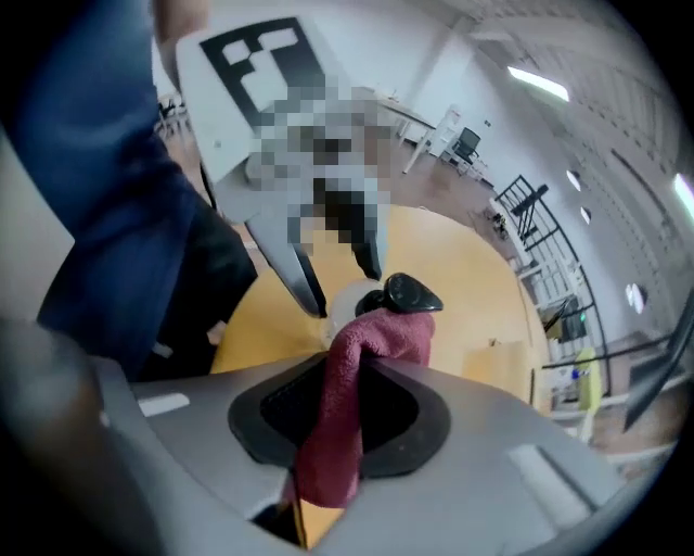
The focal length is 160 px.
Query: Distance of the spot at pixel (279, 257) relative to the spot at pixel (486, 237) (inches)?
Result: 118.1
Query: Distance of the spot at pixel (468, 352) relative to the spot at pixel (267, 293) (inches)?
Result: 15.6
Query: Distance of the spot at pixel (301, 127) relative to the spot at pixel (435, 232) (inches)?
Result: 17.3
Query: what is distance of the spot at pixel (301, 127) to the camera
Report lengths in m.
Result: 0.067
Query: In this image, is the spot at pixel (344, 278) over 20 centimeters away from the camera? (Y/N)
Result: Y
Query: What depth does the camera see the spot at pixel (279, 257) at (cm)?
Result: 10.3
